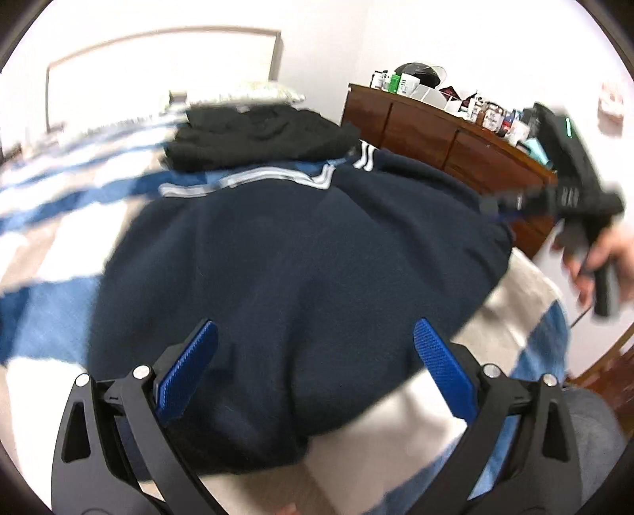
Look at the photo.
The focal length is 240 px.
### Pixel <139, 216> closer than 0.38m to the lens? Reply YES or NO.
YES

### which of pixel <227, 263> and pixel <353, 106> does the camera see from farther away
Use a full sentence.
From the camera's viewpoint, the farther of pixel <227, 263> and pixel <353, 106> is pixel <353, 106>.

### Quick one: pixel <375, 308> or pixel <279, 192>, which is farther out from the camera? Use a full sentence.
Comparing pixel <279, 192> with pixel <375, 308>, the object at greater depth is pixel <279, 192>.

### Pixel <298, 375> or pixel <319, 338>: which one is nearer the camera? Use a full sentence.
In this photo, of pixel <298, 375> and pixel <319, 338>, the one closer to the camera is pixel <298, 375>.

